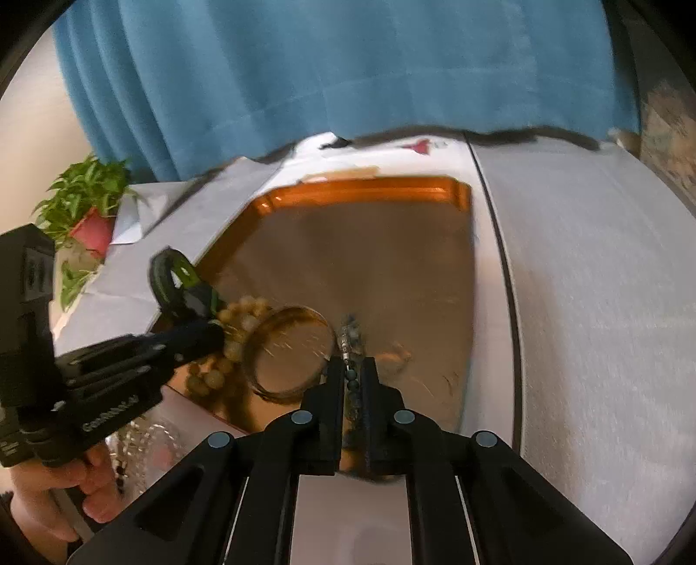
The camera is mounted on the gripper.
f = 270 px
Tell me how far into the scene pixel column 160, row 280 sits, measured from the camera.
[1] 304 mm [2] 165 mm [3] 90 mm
[2] 165 mm

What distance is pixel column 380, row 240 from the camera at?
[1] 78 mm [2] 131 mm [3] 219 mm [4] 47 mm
[3] 219 mm

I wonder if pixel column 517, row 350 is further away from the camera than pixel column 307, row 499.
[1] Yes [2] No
[1] Yes

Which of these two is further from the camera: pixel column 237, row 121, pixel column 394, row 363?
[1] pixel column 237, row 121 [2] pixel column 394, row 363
[1] pixel column 237, row 121

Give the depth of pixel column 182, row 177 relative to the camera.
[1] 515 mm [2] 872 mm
[1] 515 mm

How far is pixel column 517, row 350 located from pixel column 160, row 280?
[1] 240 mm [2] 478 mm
[1] 240 mm

